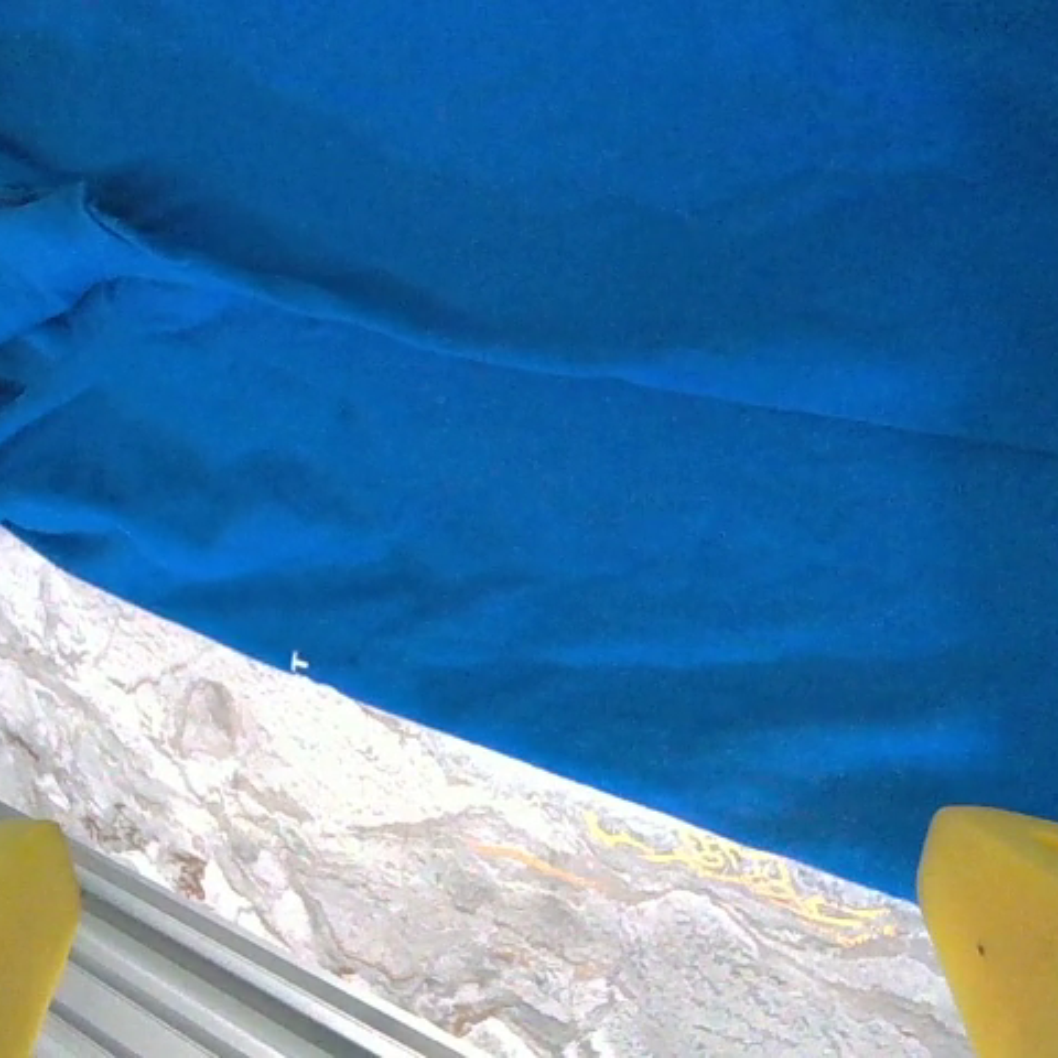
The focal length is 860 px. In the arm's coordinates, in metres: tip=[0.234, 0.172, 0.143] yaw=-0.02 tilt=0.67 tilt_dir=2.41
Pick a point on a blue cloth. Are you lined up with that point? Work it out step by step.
Blue cloth: at (671, 391)
Spot straight below the gripper: (774, 663)
Error right in the image ≈ -0.023 m
Error up in the image ≈ 0.066 m
Image right, in the arm's axes = (cos(yaw), sin(yaw)) = (cos(-0.02), sin(-0.02)) = (1.000, -0.020)
Image up, in the arm's axes = (-sin(yaw), cos(yaw)) = (0.020, 1.000)
Move = error right · image right + error up · image up = -0.023 · (1.000, -0.020) + 0.066 · (0.020, 1.000) = (-0.022, 0.066) m
Goal = tip + move = (0.234, 0.172) + (-0.022, 0.066) = (0.212, 0.238) m
Length of the move = √((-0.022)² + 0.066²) = 0.070 m
Lined up (within 0.02 m)? 0.070 ≥ 0.02, so no
